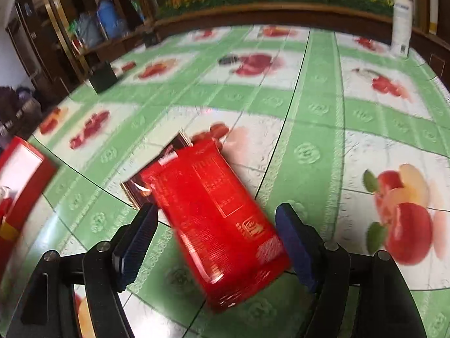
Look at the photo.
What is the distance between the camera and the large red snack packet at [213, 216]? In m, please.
0.116 m
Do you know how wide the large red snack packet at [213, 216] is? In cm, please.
5.3 cm
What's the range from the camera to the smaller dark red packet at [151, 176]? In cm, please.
14.3 cm
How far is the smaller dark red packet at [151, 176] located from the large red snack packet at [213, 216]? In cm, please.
5.7 cm
